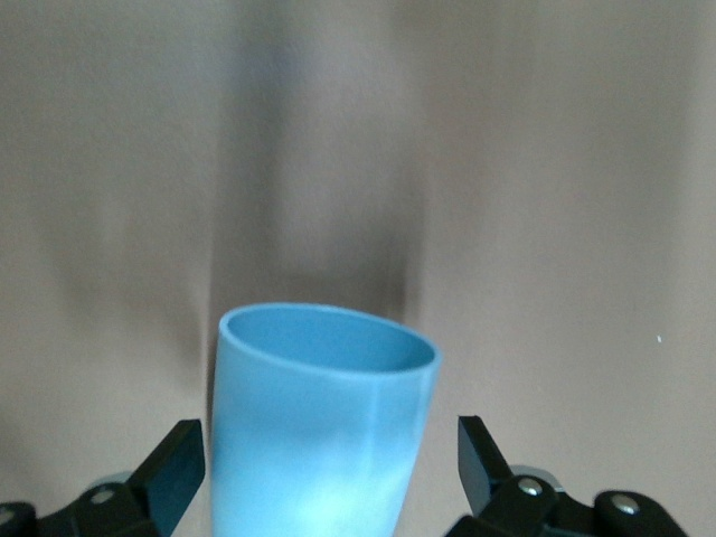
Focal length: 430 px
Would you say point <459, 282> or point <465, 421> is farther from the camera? point <459, 282>
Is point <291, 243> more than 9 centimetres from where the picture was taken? yes
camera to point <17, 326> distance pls 16.1 centimetres
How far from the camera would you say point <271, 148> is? 17.9 centimetres
